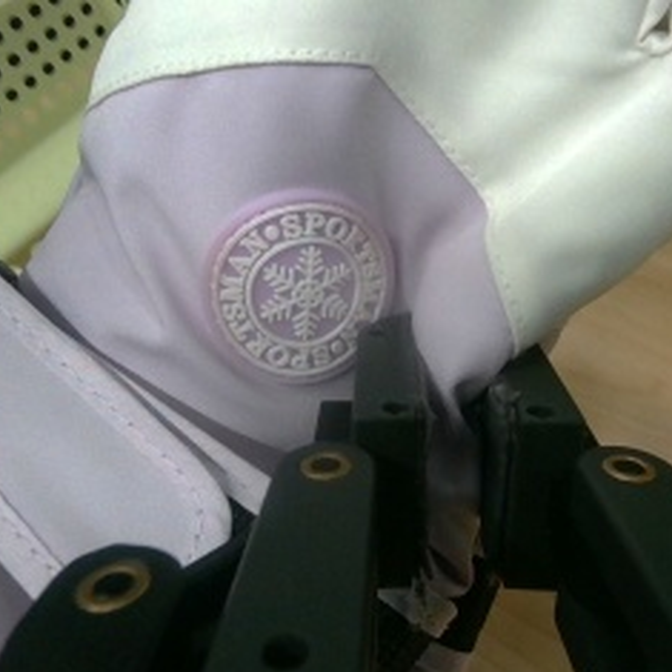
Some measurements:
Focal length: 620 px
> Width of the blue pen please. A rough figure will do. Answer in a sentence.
There isn't a blue pen in this view.
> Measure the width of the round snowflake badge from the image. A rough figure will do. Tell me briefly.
Just about 2 cm.
